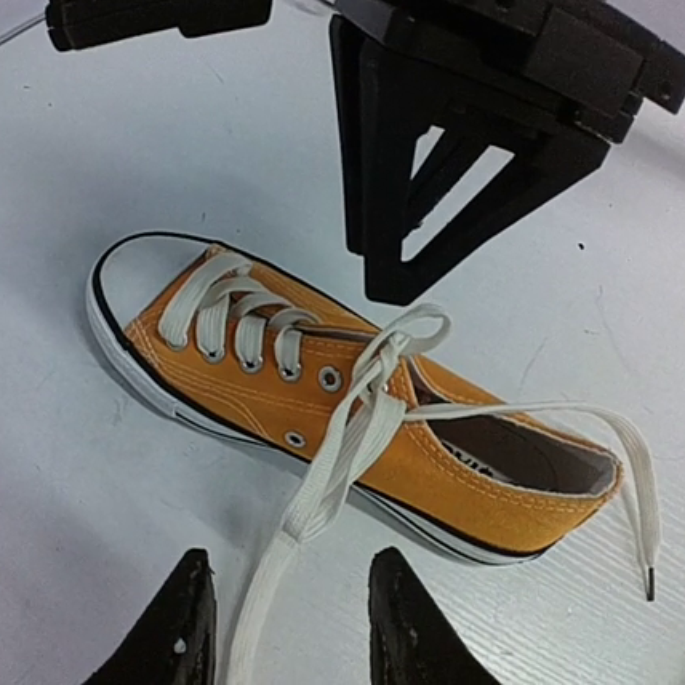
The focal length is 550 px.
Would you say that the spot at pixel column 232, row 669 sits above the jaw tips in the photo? no
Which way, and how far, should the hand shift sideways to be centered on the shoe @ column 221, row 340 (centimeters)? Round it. 3 to the left
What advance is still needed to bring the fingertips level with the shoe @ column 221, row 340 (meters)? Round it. 0.12
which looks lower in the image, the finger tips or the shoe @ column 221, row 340 the finger tips
